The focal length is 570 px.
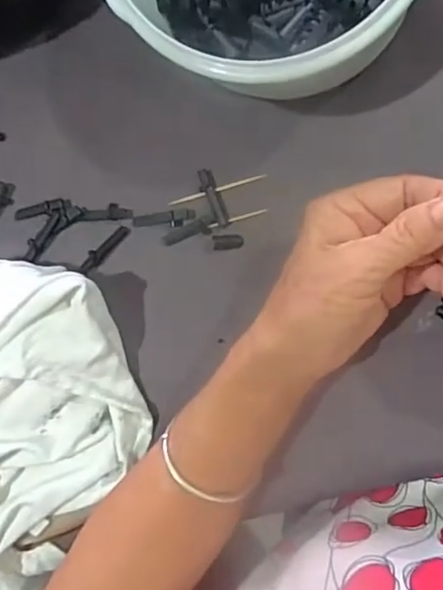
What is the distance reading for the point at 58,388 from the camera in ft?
1.108

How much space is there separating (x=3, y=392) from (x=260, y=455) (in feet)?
0.485

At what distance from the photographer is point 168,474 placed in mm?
301

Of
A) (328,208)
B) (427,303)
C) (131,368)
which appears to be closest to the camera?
(328,208)

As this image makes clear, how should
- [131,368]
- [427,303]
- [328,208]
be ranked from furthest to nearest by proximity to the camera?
[131,368] > [427,303] > [328,208]

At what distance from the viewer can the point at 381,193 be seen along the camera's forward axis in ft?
0.869

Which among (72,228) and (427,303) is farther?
(72,228)

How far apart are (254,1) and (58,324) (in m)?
0.200

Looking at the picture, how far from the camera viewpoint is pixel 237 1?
0.286 meters

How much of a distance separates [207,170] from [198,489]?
17.9 cm

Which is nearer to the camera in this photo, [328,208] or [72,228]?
[328,208]

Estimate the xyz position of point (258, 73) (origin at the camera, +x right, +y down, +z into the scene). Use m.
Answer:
(0.019, -0.103, 0.263)

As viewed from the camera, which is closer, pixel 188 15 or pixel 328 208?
pixel 328 208

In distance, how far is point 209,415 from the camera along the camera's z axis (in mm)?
290

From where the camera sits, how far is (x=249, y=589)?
0.317m

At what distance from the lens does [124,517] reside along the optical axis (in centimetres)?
30.7

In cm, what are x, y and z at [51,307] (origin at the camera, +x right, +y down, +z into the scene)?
(-8.8, 0.6, 32.4)

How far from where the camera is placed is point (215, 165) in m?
0.350

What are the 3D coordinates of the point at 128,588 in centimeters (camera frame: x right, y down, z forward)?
(-4.4, 14.7, 29.8)

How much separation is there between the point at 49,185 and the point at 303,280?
189mm

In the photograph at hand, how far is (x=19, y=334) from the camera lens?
1.070 ft

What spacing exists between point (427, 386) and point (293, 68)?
18.5cm

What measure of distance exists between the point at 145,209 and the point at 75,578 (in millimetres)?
206
